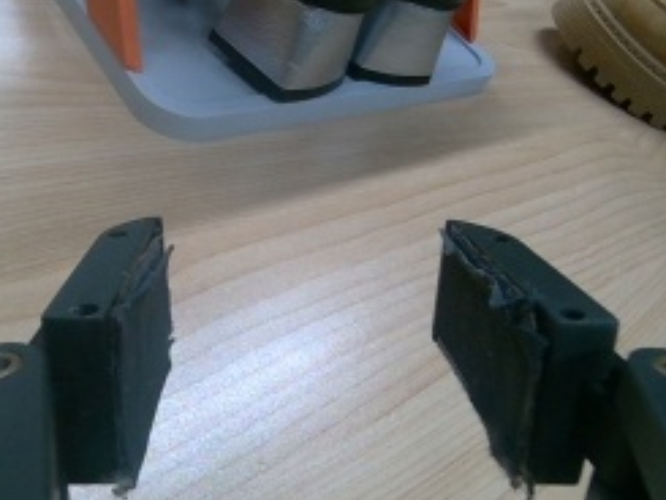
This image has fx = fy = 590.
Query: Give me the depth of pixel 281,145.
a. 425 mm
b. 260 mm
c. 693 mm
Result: b
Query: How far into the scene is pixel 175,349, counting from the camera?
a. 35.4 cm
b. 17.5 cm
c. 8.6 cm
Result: b
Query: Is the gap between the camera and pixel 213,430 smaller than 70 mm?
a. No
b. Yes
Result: a
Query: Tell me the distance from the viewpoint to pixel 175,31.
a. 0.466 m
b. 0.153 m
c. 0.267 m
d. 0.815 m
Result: c
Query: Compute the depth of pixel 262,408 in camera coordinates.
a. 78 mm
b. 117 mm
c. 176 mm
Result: c
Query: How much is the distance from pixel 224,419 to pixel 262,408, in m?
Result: 0.013 m
